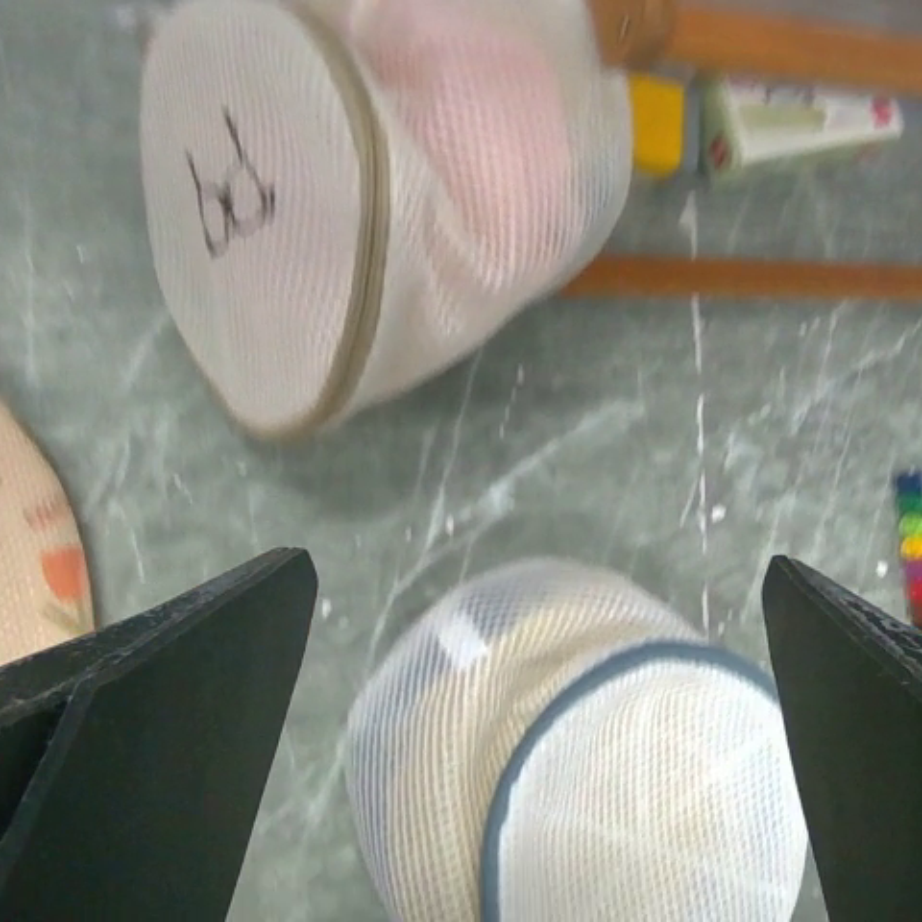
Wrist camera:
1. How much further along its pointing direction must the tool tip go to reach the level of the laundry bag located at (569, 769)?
2.5 cm from the fingertips.
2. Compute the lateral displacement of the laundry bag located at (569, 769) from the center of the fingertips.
0.6 cm to the right or so.
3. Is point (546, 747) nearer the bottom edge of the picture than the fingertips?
Yes.
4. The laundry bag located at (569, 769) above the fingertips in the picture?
No.
